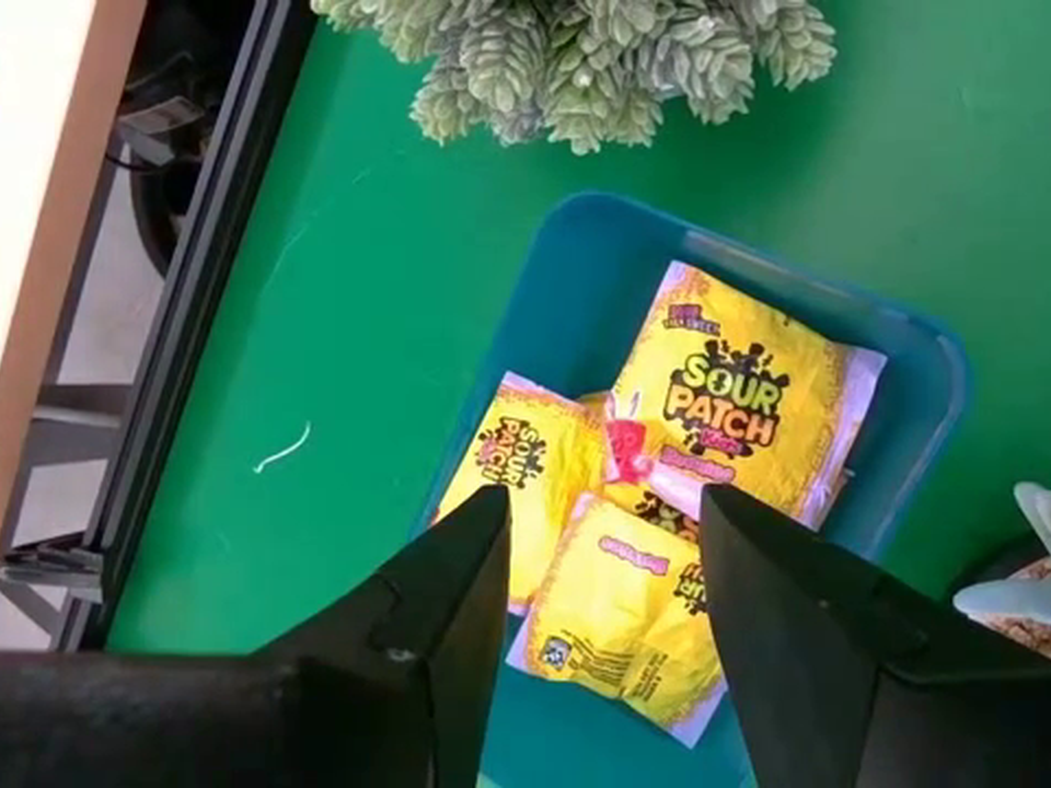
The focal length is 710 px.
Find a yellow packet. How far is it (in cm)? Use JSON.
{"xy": [537, 445], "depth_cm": 24.3}
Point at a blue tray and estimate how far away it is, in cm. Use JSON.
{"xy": [566, 740], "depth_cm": 26.2}
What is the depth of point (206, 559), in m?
0.370
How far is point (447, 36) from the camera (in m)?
0.185
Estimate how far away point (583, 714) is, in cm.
26.8
